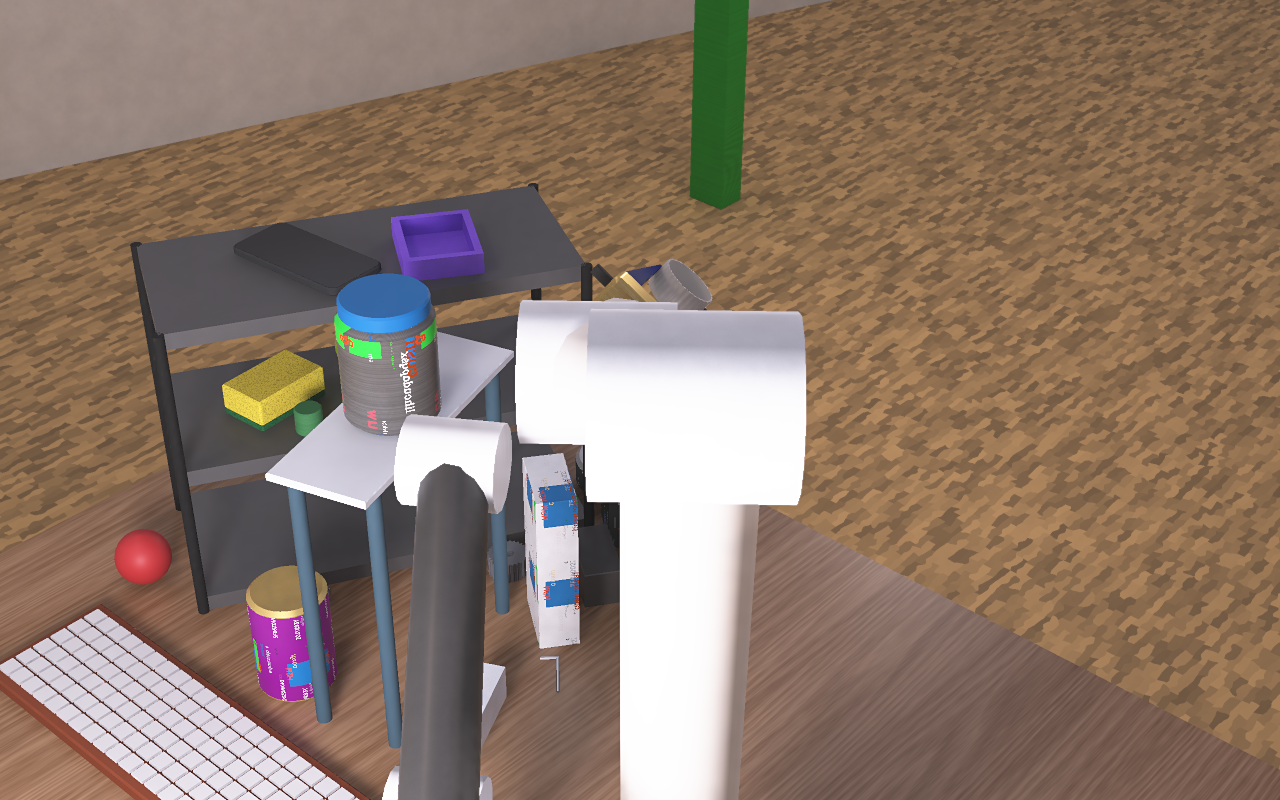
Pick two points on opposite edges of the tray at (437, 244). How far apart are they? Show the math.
Real size ≈ 8.0 cm
Edge pixels: (396, 249), (478, 240)
Size in the image = √((478 - 396)² + (249 - 240)²) = 82 px
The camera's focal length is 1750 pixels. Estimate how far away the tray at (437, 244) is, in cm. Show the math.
Distance from the camera = focal length · real size / size in the image = 1750 · 8.0 / 82 = 170.7 cm
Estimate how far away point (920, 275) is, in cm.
375.6
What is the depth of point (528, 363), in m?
1.25
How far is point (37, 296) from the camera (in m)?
3.65
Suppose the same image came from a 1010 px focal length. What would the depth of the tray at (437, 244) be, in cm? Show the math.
Distance from the camera = focal length · real size / size in the image = 1010 · 8.0 / 82 = 98.5 cm
